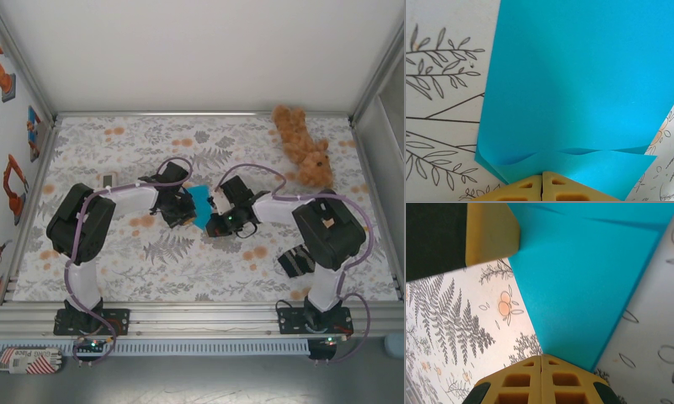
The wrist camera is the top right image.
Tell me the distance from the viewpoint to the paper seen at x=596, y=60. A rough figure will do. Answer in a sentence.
It's 8cm away.
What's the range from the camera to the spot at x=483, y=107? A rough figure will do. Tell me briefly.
Depth: 6cm.
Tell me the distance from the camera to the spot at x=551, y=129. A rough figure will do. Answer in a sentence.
I'd say 8cm.
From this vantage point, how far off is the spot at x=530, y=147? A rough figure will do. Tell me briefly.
Maybe 8cm.
